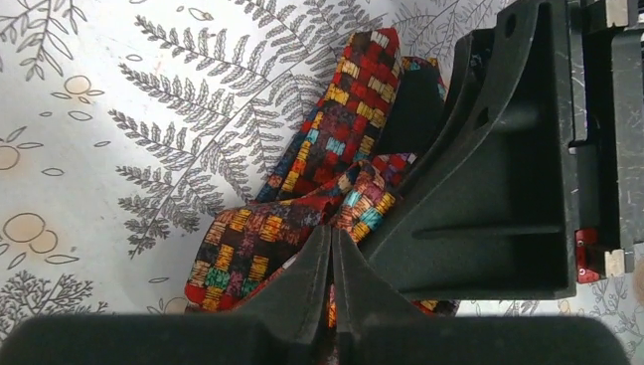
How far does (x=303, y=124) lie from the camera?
0.632 ft

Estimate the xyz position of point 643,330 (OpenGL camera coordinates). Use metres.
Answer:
(0.256, -0.118, -0.326)

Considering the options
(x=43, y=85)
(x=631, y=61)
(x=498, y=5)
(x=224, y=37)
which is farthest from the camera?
(x=498, y=5)

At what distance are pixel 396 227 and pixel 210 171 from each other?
79mm

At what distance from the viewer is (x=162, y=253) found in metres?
0.17

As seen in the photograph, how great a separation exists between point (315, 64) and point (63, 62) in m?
0.10

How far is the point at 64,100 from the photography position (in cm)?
15.3

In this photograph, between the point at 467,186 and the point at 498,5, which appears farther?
the point at 498,5

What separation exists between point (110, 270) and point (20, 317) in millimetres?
30

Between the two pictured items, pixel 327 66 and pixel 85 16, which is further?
pixel 327 66

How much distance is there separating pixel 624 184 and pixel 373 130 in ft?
0.33

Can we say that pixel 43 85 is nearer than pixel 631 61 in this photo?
No

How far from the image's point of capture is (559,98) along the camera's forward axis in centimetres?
13.2

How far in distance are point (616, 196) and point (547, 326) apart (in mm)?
127

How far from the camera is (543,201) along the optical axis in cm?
14.4

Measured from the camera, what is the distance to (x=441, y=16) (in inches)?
9.27

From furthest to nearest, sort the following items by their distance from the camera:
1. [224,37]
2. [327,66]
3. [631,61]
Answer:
1. [327,66]
2. [224,37]
3. [631,61]

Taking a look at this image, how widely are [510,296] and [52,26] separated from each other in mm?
185

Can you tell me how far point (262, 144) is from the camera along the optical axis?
0.19 m

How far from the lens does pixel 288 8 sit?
19.3 centimetres

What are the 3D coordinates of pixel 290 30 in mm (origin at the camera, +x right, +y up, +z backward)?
(-14, 69, -193)

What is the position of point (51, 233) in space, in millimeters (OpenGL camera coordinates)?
(-93, -18, -150)

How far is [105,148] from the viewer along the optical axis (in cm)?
15.9
